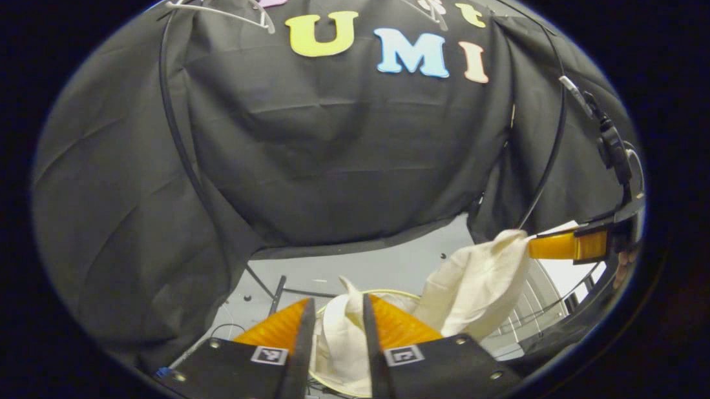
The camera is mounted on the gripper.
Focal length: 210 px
Of the spot at x=419, y=155 and the spot at x=500, y=215, the more distant from the viewpoint is the spot at x=500, y=215.
The distance from the spot at x=500, y=215 to the spot at x=356, y=219 is 1007 mm.
The range from the camera to the spot at x=378, y=248 is 1284 mm.
The distance from the camera to the spot at x=336, y=232 comes out to 1190 mm.
The spot at x=252, y=321 has a depth from the camera of 852 mm.
Seen from the camera, the spot at x=356, y=219 lies at a depth of 1159 mm.
The camera is separated from the spot at x=371, y=203 by 1116 mm.
